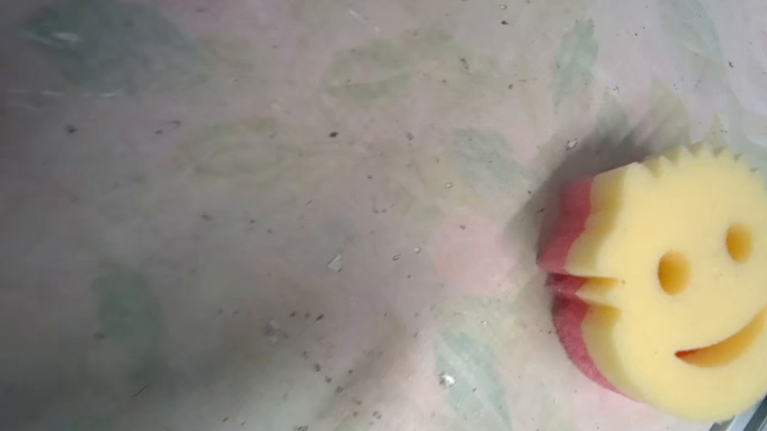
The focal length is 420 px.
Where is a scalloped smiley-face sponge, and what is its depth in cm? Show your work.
Position in the image: (675, 257)
Opposite edges: (643, 162), (719, 420)
Apparent span = √((719 − 643)² + (420 − 162)²) = 269 px
Actual span ≈ 9.8 cm
Distance from the camera = focal length × actual span ÷ apparent span = 420 × 9.8 ÷ 269 = 15.3 cm
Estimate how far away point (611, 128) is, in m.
0.193
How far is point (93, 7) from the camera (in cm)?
13.5
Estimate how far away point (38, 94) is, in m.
0.130
